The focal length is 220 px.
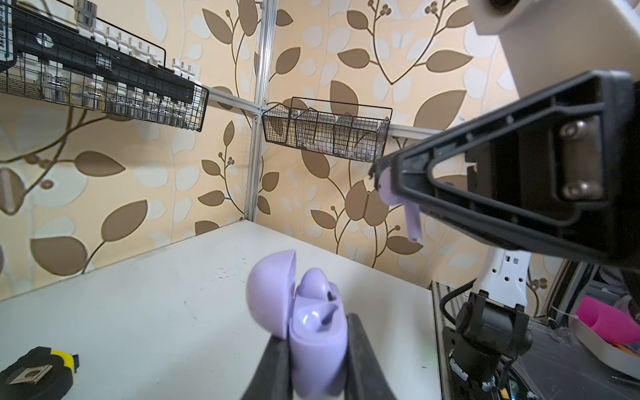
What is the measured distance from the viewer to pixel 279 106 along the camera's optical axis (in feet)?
2.733

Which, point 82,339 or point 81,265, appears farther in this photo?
point 81,265

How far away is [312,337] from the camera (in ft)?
0.227

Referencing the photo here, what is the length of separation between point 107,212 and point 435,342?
772 millimetres

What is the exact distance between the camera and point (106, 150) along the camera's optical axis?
19.07 inches

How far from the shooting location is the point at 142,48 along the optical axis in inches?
14.48

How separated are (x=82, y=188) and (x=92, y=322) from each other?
0.851 feet

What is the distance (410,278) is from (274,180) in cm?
59.9

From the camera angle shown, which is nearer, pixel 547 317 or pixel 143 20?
pixel 143 20

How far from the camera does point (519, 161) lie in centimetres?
10.1

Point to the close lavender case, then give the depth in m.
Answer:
[318,342], 0.068 m

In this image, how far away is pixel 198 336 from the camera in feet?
1.249

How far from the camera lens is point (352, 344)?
0.068 metres

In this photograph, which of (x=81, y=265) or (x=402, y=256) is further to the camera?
(x=402, y=256)

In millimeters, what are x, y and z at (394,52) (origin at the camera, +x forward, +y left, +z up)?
(666, -223, 413)

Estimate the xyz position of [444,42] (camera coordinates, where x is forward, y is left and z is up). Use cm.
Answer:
(61.1, -34.3, 40.5)

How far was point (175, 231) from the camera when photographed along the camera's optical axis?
0.675m

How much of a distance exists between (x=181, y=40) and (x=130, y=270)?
54.2cm
